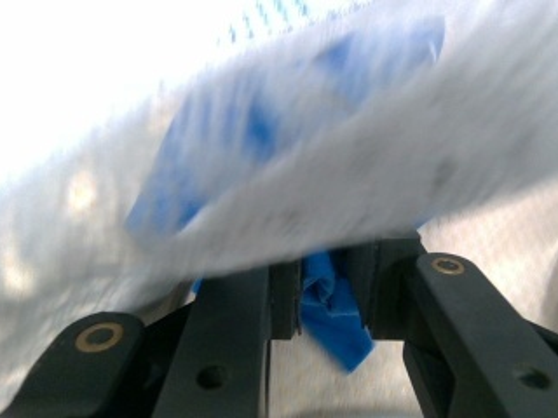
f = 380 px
Which is farther away in this picture, the spot at pixel (314, 382) or the spot at pixel (384, 274)? Return JSON. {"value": "spot at pixel (314, 382)"}
Between the spot at pixel (88, 25) and the spot at pixel (447, 389), which is further from where the shot was taken? Return JSON. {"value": "spot at pixel (88, 25)"}
What's the depth to the spot at pixel (185, 359), in centimetres? Return JSON. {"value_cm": 5.3}
The spot at pixel (520, 303) vs the spot at pixel (203, 298): is the first one farther from the camera? Return JSON. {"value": true}
Find the distance between the spot at pixel (314, 382) and the spot at pixel (520, 303). (in centimetres) Return JSON. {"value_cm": 9.2}
Checking: how far is the spot at pixel (185, 359) from the spot at pixel (203, 298), in centimetres? Return JSON. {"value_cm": 1.5}
